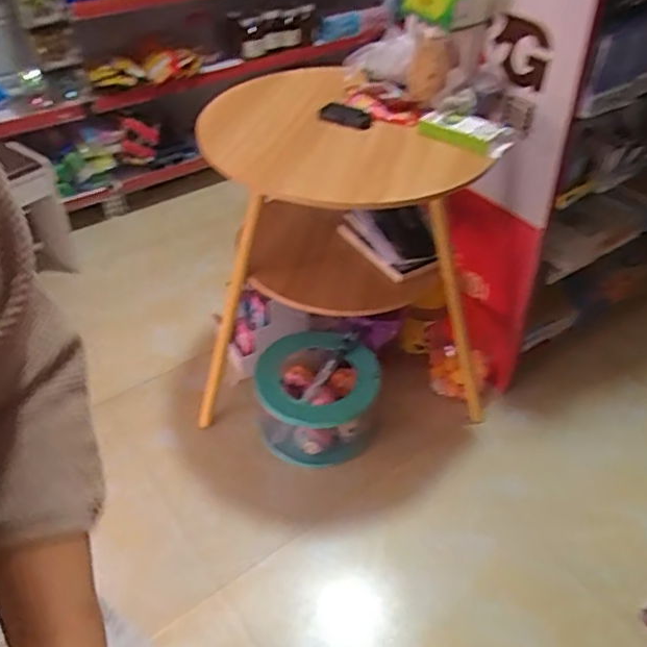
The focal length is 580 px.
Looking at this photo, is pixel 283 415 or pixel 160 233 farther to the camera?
pixel 160 233

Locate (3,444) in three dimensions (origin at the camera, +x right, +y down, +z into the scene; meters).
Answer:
(-0.180, 0.068, 0.327)

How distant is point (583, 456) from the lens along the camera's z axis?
4.445 feet

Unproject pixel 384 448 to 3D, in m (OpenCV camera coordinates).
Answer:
(0.144, 0.294, 1.367)

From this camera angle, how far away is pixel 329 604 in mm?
1127

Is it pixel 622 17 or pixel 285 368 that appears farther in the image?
pixel 285 368

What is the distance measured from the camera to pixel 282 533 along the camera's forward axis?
122.1 cm

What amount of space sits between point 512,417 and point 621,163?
648mm

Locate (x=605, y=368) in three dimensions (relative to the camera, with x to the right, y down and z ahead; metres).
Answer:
(0.742, 0.118, 1.532)

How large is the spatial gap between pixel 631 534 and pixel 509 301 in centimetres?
56.2

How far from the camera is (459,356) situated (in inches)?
55.47

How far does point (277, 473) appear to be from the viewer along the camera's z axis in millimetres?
1323

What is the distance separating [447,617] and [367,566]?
7.07 inches

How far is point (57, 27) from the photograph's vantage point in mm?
1630

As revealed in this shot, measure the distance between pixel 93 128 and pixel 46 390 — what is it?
1.729 metres

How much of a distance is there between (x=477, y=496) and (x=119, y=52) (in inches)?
65.11

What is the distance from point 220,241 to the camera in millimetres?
1811

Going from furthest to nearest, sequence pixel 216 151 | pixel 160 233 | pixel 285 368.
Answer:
pixel 160 233 > pixel 285 368 > pixel 216 151

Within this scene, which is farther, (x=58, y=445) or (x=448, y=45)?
(x=448, y=45)

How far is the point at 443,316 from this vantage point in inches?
54.48

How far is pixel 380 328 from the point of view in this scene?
132.0cm

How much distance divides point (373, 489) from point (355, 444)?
107 mm

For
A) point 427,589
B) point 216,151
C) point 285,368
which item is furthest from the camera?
point 285,368
